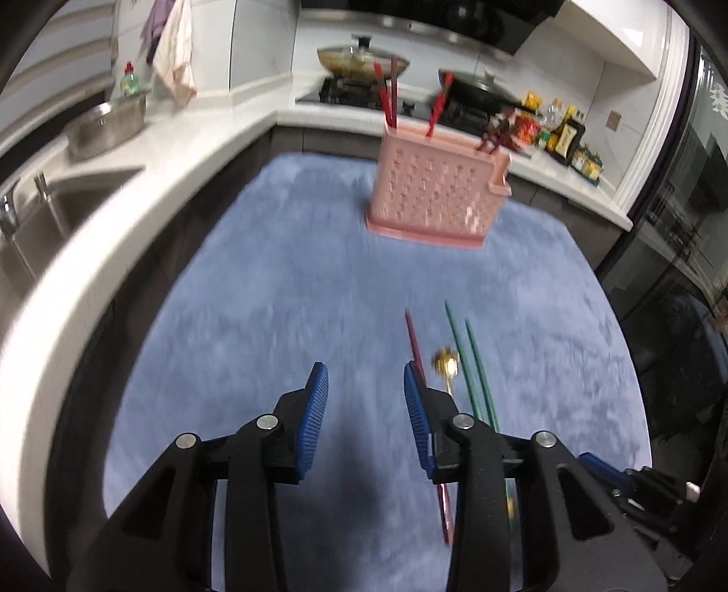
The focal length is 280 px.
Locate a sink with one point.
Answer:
(59,205)

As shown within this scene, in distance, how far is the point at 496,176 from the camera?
13.99 inches

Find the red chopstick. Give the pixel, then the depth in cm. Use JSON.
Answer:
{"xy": [414, 342], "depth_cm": 27.7}

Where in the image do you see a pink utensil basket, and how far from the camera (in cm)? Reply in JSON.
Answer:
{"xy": [437, 195], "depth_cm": 33.6}

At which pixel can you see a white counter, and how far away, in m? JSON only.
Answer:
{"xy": [150, 150], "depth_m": 0.371}

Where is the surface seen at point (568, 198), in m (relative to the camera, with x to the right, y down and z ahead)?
(0.671, -0.319, 0.698)

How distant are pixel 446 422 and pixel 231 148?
1.796ft

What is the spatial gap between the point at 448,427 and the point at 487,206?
34.7 centimetres

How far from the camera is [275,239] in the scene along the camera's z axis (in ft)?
1.124

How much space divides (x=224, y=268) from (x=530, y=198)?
86.3 cm

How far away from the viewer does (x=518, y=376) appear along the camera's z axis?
269 millimetres

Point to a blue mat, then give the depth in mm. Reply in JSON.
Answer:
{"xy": [296, 296], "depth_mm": 292}

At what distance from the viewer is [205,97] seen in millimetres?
530

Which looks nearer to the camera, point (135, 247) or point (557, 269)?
point (135, 247)

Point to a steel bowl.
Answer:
[106,127]

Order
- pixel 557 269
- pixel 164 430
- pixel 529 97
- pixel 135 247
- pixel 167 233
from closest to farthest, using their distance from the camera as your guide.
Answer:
pixel 164 430 → pixel 135 247 → pixel 167 233 → pixel 557 269 → pixel 529 97

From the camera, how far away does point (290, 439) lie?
7.3 centimetres

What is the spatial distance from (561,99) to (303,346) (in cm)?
153.7

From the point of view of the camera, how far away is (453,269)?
36.0 centimetres

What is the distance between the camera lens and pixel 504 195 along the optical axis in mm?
330

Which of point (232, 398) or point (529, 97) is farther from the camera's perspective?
point (529, 97)

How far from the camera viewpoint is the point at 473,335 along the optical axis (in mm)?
296

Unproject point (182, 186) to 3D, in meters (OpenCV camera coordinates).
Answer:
(-0.261, -0.156, 0.317)
